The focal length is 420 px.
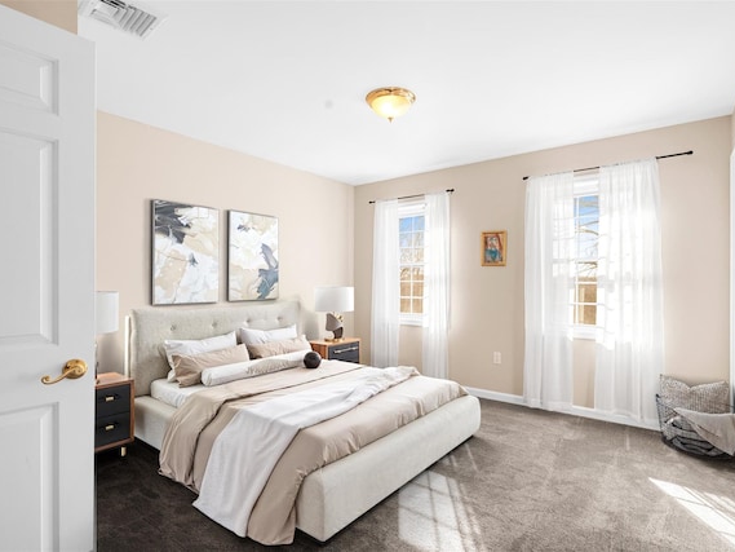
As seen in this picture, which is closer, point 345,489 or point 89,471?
point 89,471

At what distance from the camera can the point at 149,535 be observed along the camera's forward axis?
2.23 m

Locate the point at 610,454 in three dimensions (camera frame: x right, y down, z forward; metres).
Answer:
(1.86, 1.37, 3.21)

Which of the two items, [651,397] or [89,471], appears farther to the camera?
[651,397]

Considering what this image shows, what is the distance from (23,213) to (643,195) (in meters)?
4.29

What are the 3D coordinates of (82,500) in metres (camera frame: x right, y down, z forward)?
(-1.04, 0.82, 1.58)

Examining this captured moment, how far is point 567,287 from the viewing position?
4135 millimetres

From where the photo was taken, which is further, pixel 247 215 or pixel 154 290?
pixel 247 215

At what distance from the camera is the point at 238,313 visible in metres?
4.30

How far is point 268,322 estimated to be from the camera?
461 centimetres

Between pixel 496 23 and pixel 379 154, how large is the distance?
239cm

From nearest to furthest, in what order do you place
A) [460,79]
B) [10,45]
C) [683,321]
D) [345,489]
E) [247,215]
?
[10,45] < [345,489] < [460,79] < [683,321] < [247,215]

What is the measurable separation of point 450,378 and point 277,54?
3.80m

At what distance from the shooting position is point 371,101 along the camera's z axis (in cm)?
313

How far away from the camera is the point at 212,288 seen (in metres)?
4.23

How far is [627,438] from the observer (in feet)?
11.5

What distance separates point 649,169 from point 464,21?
2.47 meters

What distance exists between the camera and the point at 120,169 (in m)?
3.61

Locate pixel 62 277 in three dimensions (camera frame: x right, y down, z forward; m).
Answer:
(-1.09, 0.00, 1.54)

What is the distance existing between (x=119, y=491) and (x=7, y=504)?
1430mm

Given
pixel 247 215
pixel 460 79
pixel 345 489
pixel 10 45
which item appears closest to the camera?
pixel 10 45

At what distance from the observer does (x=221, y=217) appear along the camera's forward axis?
4.36m

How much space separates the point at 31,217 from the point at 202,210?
108 inches
